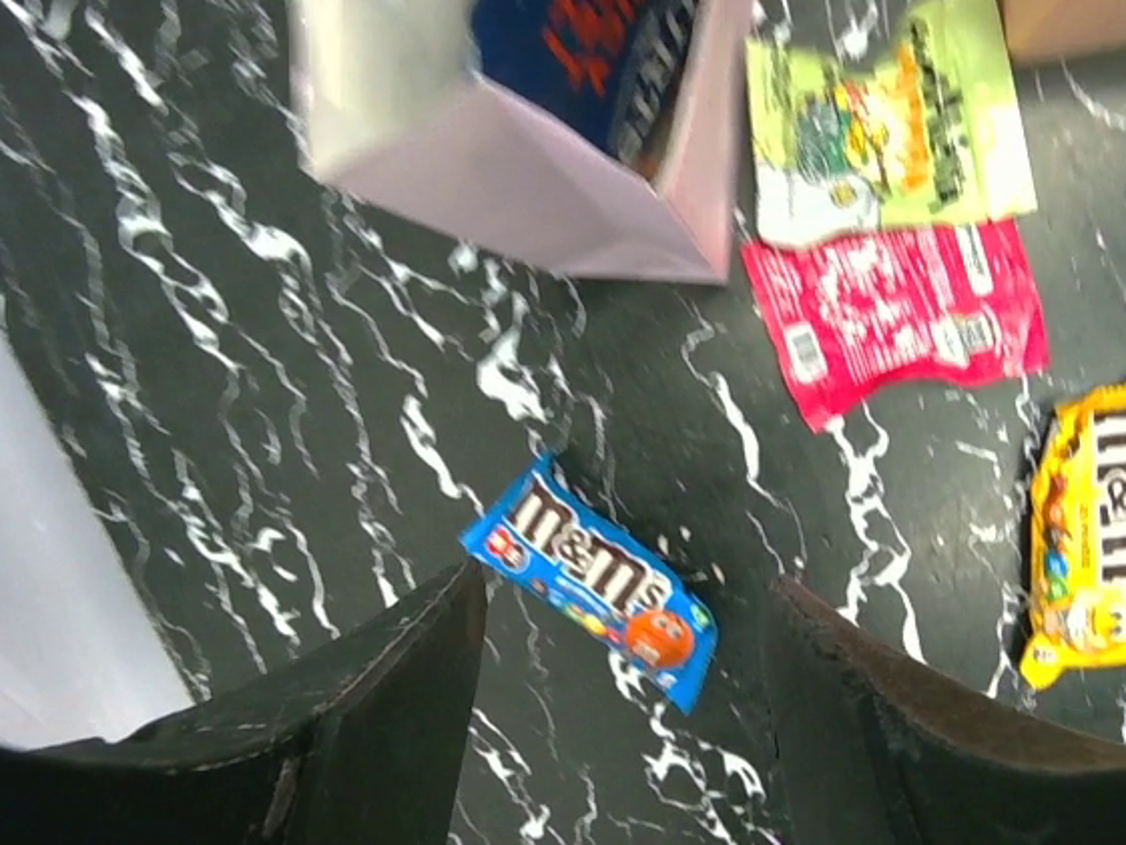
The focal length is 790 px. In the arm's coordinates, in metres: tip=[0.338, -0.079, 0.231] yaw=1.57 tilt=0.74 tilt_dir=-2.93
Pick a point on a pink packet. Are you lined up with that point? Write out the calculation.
Pink packet: at (868, 312)
Going straight down, the gripper lands at: (718, 458)
Gap right in the picture ≈ 0.061 m
Gap up in the picture ≈ 0.063 m
Picture right, in the arm's axes = (cos(yaw), sin(yaw)) = (cos(1.57), sin(1.57)) = (0.001, 1.000)
Picture up, in the arm's axes = (-sin(yaw), cos(yaw)) = (-1.000, 0.001)
Move = gap right · picture right + gap up · picture up = 0.061 · (0.001, 1.000) + 0.063 · (-1.000, 0.001) = (-0.063, 0.061) m
Goal = tip + move = (0.338, -0.079) + (-0.063, 0.061) = (0.275, -0.018) m
Length of the move = √((-0.063)² + 0.061²) = 0.088 m
Lined up (within 0.02 m)? 0.088 ≥ 0.02, so no
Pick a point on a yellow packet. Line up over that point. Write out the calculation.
Yellow packet: at (1108, 540)
Going straight down, the gripper lands at: (718, 458)
Gap right in the picture ≈ 0.154 m
Gap up in the picture ≈ -0.025 m
Picture right, in the arm's axes = (cos(yaw), sin(yaw)) = (cos(1.57), sin(1.57)) = (0.001, 1.000)
Picture up, in the arm's axes = (-sin(yaw), cos(yaw)) = (-1.000, 0.001)
Move = gap right · picture right + gap up · picture up = 0.154 · (0.001, 1.000) + (-0.025) · (-1.000, 0.001) = (0.025, 0.154) m
Goal = tip + move = (0.338, -0.079) + (0.025, 0.154) = (0.363, 0.075) m
Length of the move = √(0.025² + 0.154²) = 0.156 m
Lined up before moving (within 0.02 m)? 0.156 ≥ 0.02, so no
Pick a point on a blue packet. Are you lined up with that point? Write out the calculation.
Blue packet: at (542, 540)
Going straight down, the gripper lands at: (718, 458)
Gap right in the picture ≈ -0.075 m
Gap up in the picture ≈ -0.035 m
Picture right, in the arm's axes = (cos(yaw), sin(yaw)) = (cos(1.57), sin(1.57)) = (0.001, 1.000)
Picture up, in the arm's axes = (-sin(yaw), cos(yaw)) = (-1.000, 0.001)
Move = gap right · picture right + gap up · picture up = -0.075 · (0.001, 1.000) + (-0.035) · (-1.000, 0.001) = (0.035, -0.075) m
Goal = tip + move = (0.338, -0.079) + (0.035, -0.075) = (0.373, -0.154) m
Length of the move = √(0.035² + (-0.075)²) = 0.083 m
Lined up (within 0.02 m)? 0.083 ≥ 0.02, so no
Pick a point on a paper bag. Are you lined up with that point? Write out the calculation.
Paper bag: at (412, 131)
Going straight down, the gripper lands at: (718, 458)
Gap right in the picture ≈ -0.043 m
Gap up in the picture ≈ 0.087 m
Picture right, in the arm's axes = (cos(yaw), sin(yaw)) = (cos(1.57), sin(1.57)) = (0.001, 1.000)
Picture up, in the arm's axes = (-sin(yaw), cos(yaw)) = (-1.000, 0.001)
Move = gap right · picture right + gap up · picture up = -0.043 · (0.001, 1.000) + 0.087 · (-1.000, 0.001) = (-0.087, -0.043) m
Goal = tip + move = (0.338, -0.079) + (-0.087, -0.043) = (0.251, -0.122) m
Length of the move = √((-0.087)² + (-0.043)²) = 0.097 m
Lined up (within 0.02 m)? 0.097 ≥ 0.02, so no
